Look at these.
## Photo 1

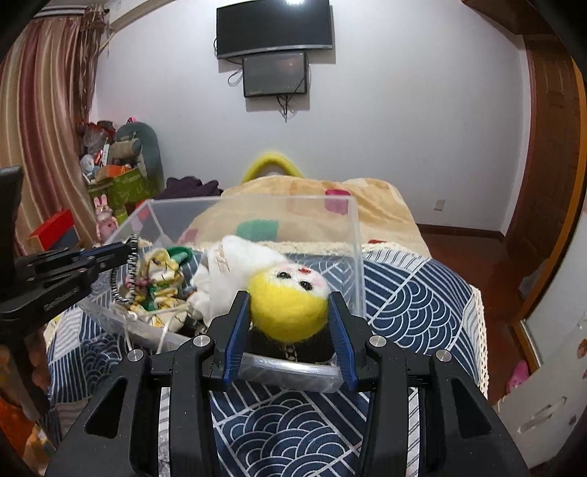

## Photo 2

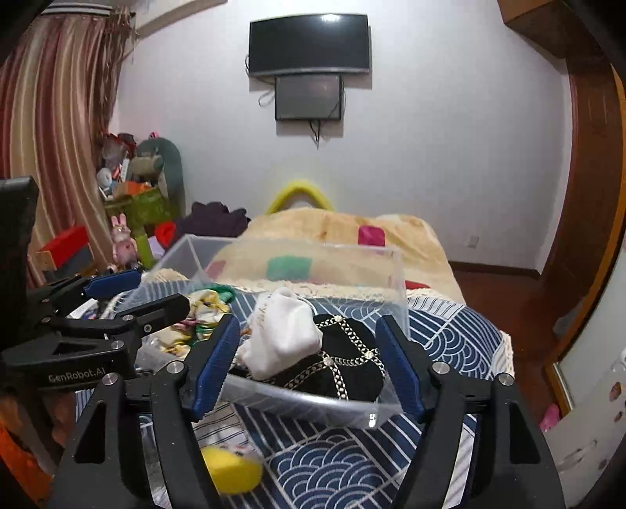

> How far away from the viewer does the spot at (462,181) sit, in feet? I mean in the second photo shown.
About 4.3 feet
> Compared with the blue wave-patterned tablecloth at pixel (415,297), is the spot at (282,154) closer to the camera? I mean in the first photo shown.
No
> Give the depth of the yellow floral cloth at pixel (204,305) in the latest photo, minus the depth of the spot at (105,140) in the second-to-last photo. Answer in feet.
-3.4 feet
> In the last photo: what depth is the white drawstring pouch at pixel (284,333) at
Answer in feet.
About 0.5 feet
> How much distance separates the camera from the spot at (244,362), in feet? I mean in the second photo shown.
About 0.5 feet
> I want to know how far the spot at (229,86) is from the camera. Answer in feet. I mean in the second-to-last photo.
About 3.9 feet
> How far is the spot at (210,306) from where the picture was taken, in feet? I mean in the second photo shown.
About 0.7 feet
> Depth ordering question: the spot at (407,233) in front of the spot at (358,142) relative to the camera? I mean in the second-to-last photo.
Yes
